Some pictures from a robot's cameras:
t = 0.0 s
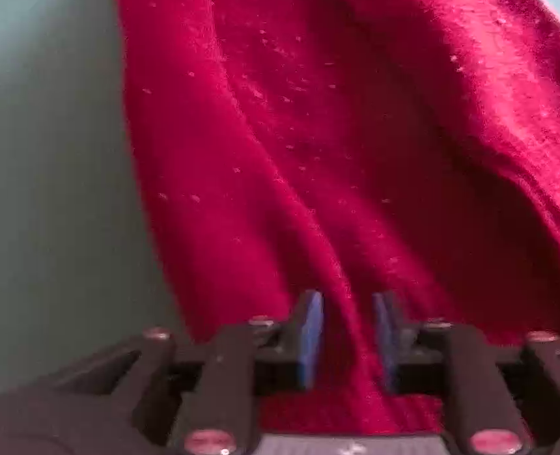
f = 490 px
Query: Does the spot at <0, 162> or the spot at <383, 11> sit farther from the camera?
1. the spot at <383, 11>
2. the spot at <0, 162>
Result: 2
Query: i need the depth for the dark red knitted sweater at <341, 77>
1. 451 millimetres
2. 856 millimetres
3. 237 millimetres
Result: 3
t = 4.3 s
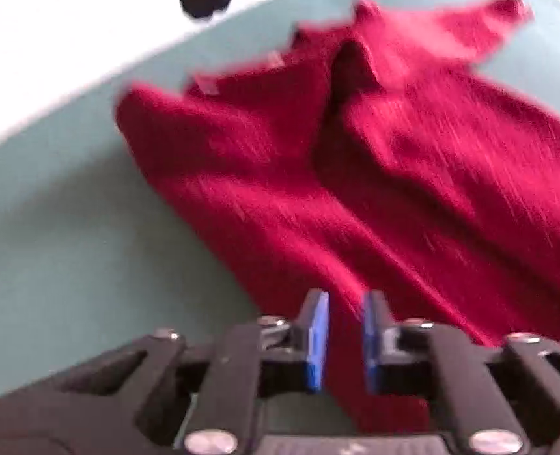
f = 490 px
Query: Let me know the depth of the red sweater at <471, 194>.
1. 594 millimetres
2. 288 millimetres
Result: 2
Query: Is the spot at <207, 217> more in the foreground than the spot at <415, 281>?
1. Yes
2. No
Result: 2
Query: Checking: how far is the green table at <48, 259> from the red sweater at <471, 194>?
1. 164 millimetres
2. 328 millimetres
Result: 2
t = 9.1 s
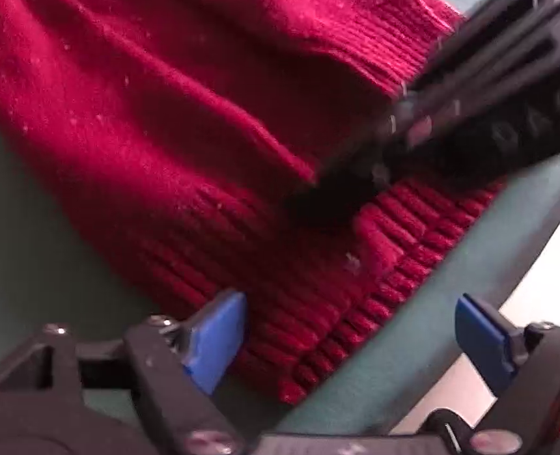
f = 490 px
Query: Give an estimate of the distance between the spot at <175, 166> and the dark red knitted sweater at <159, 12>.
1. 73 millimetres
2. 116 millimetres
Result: 2
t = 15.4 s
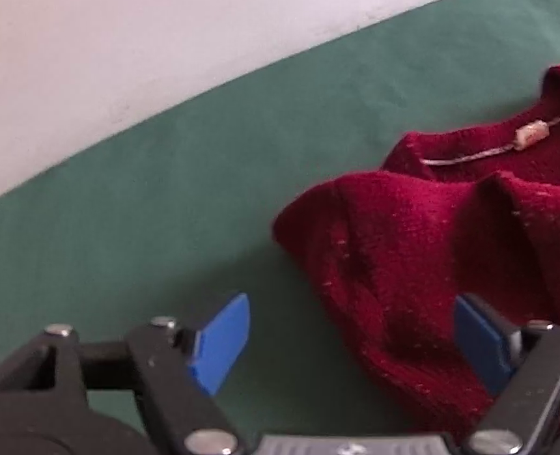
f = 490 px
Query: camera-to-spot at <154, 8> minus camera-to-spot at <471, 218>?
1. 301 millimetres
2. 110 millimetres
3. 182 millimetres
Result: 2
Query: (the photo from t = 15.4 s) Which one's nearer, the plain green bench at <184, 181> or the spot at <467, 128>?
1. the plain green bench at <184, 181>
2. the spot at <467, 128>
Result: 2
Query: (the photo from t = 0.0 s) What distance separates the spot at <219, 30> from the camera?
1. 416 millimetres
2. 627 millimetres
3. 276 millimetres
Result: 3
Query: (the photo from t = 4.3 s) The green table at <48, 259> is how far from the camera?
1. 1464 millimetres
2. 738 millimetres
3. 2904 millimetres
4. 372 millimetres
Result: 4
